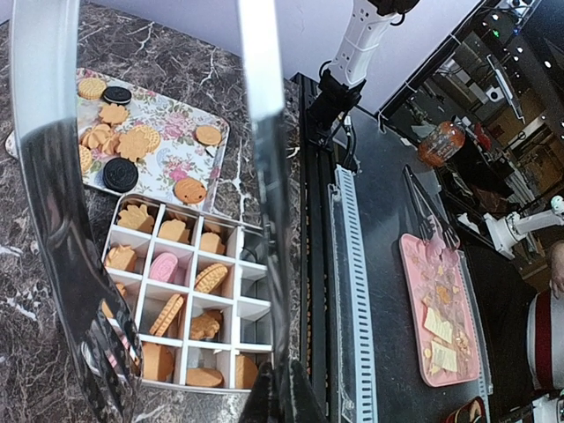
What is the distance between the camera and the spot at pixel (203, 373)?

Roughly 246 mm from the viewpoint.

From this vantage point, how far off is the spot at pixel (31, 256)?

246 mm, roughly.

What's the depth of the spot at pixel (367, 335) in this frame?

Approximately 408 mm.

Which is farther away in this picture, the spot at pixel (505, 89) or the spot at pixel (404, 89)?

The spot at pixel (404, 89), it's more distant.

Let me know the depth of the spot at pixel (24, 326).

Looks like 208 mm.

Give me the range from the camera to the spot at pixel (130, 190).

The depth is 346 mm.

